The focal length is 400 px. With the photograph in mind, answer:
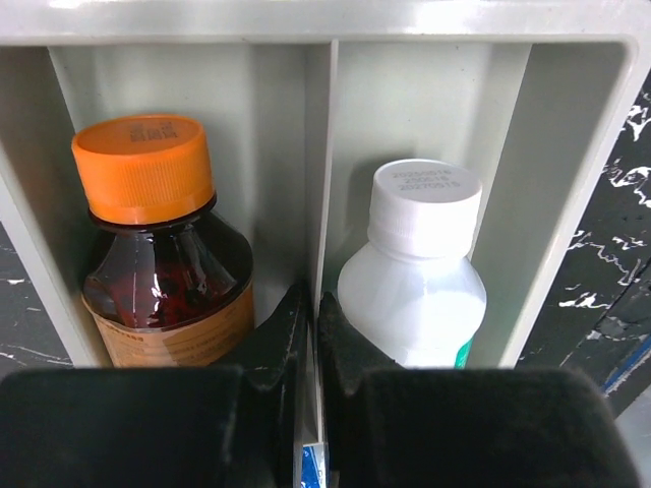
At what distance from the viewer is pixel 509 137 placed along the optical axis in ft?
0.434

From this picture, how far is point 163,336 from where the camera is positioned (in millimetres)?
97

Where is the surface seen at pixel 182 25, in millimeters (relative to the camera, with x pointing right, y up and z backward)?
(-24, 40, -71)

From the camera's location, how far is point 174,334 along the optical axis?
0.097 m

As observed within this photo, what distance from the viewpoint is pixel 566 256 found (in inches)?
7.84

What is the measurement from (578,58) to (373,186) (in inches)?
2.43

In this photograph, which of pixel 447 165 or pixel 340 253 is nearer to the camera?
pixel 447 165

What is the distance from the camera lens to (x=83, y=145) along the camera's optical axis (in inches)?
3.34

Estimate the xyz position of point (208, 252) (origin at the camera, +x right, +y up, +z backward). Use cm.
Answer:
(-2.7, -0.1, -10.0)

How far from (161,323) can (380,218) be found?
0.063 metres

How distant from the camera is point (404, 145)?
0.433ft

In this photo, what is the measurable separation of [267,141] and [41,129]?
0.058 metres

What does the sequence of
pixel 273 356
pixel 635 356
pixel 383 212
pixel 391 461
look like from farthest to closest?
pixel 635 356 > pixel 383 212 > pixel 273 356 > pixel 391 461

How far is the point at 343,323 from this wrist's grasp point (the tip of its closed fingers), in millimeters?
44

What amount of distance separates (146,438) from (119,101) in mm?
103

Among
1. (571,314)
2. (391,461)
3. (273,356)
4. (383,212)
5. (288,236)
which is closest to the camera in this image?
(391,461)

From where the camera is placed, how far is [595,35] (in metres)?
0.085

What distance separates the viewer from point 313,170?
115 millimetres

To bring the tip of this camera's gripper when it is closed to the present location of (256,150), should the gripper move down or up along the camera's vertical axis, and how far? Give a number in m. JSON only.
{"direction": "up", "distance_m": 0.048}

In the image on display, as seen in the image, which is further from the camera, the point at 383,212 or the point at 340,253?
the point at 340,253

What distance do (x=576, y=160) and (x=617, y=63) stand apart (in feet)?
0.080

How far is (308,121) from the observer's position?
115 mm

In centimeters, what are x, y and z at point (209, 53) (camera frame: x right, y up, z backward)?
(-2.9, 5.1, -10.5)

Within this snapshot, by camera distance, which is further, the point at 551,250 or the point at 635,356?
the point at 635,356

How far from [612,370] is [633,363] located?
0.63 inches

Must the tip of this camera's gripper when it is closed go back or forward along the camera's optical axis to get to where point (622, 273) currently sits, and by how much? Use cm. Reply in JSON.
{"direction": "forward", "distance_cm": 7.3}

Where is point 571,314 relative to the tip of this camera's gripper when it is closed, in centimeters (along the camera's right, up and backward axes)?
(15.0, -2.1, -8.3)
